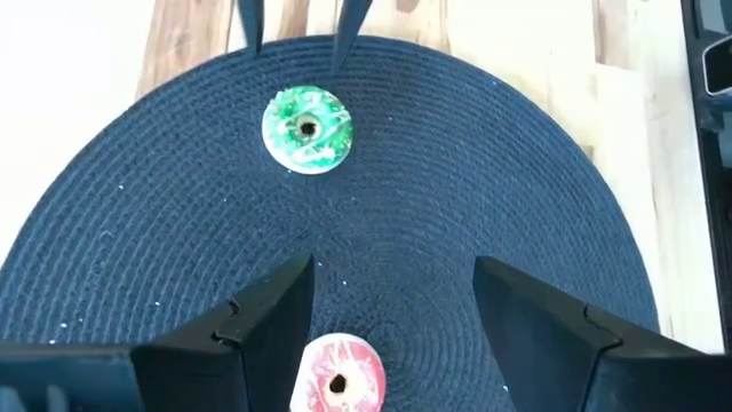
claw tip to the small red-pink donut near (341, 375) distance ... 3.8 in
